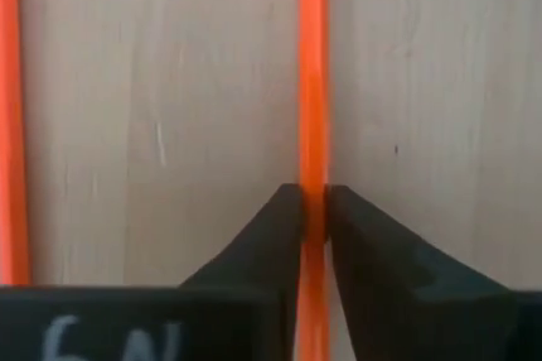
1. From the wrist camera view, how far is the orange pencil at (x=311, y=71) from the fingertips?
3.8 centimetres
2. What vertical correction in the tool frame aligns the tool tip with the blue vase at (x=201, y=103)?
There isn't a blue vase in this view.
